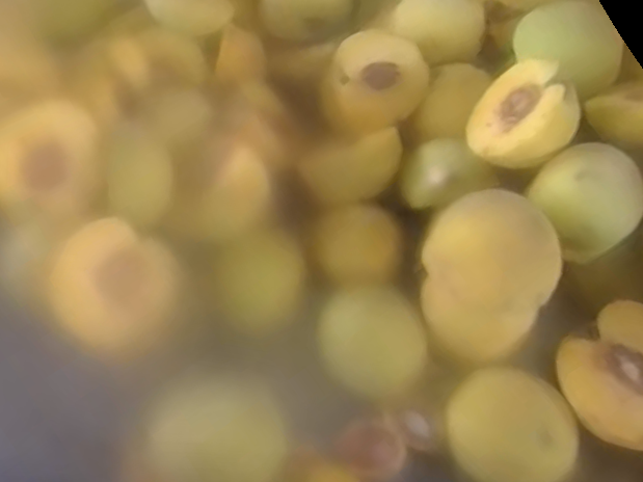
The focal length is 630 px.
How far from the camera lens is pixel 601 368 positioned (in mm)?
326

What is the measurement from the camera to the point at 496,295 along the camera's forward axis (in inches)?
12.75

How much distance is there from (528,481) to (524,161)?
174 mm

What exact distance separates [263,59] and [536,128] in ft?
0.67

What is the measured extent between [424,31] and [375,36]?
0.04 metres

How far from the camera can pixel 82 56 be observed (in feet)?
1.36

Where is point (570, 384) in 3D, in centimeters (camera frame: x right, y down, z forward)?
(12.9, 7.5, 32.7)

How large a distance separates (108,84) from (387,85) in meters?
0.18

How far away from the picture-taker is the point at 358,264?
1.246 ft

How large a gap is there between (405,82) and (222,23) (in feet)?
0.46

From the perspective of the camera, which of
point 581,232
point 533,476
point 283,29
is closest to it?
point 533,476

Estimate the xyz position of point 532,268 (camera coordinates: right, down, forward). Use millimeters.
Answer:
(107, 14, 318)

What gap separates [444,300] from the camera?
0.33 m

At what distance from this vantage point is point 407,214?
391mm

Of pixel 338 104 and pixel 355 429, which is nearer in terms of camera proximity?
pixel 355 429

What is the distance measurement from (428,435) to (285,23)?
1.027 feet

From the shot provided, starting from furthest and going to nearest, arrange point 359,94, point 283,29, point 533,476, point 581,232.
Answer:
point 283,29 > point 359,94 > point 581,232 > point 533,476

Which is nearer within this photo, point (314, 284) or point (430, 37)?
point (314, 284)

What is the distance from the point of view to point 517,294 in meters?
0.32

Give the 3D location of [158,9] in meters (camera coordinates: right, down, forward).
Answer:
(-0.111, -0.158, 0.430)

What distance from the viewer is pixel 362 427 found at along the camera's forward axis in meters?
0.33

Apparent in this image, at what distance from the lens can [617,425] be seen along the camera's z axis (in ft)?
1.02

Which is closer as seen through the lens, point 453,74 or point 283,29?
point 453,74
